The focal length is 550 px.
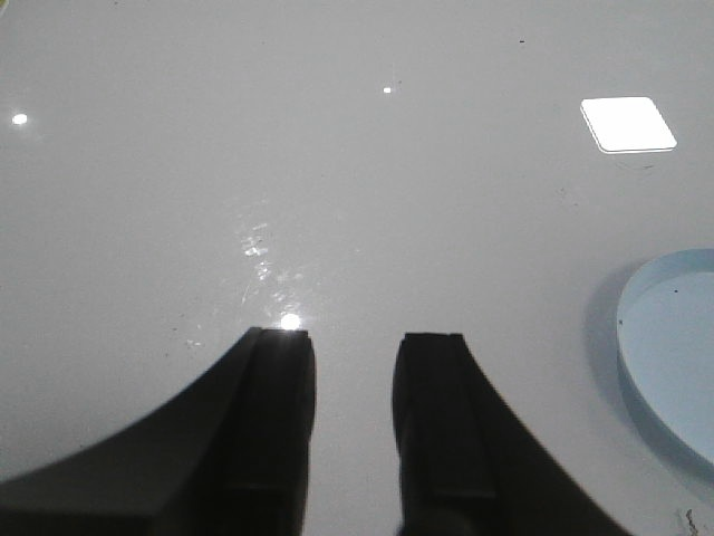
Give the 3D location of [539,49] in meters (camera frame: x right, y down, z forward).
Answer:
(0.207, -0.221, 0.629)

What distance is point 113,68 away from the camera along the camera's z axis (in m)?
0.601

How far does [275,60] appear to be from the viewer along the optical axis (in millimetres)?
613

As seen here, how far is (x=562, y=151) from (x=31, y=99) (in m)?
0.537

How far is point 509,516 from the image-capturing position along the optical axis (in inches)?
2.62

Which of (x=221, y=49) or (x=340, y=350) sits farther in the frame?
(x=221, y=49)

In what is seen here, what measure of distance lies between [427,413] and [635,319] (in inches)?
14.97

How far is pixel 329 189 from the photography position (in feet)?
1.623

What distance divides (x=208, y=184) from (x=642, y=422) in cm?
39.0

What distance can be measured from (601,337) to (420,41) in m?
0.397

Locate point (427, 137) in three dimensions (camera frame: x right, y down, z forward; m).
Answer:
(0.069, -0.104, 0.538)

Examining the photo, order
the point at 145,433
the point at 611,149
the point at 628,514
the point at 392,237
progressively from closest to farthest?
1. the point at 145,433
2. the point at 628,514
3. the point at 392,237
4. the point at 611,149

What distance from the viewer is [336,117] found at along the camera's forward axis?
555 millimetres

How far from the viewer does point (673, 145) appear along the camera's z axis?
53.3 centimetres

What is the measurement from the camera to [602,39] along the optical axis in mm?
642

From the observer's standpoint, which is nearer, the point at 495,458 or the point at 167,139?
the point at 495,458

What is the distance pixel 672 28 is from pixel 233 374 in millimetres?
743

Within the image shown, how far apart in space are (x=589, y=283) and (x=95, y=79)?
52.9cm

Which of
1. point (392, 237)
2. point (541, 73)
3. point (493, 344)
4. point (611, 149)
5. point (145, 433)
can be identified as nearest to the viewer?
point (145, 433)

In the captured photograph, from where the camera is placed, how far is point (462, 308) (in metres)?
0.420

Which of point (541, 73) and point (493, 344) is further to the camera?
point (541, 73)

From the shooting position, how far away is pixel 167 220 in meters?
0.470

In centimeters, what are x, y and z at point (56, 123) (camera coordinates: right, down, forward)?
(-29.8, -11.8, 54.5)
